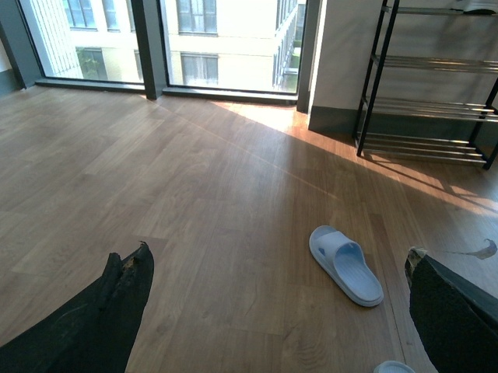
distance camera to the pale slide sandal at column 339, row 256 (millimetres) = 738
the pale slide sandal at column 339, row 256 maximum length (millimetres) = 225
